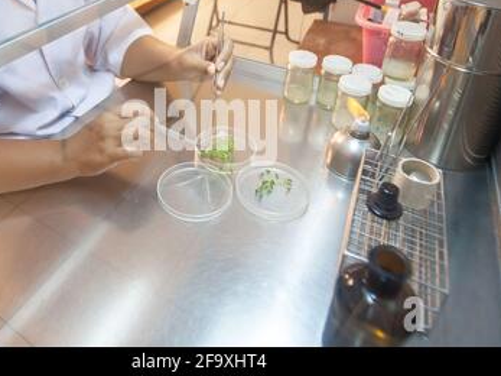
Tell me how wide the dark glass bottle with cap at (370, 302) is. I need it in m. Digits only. 0.078
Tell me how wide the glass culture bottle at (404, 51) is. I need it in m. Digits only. 0.057
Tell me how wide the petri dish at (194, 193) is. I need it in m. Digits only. 0.093
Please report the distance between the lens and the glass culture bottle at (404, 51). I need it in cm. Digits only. 81.1
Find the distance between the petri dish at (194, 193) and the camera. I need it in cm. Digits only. 64.8
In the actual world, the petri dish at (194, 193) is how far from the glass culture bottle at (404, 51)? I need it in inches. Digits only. 16.2
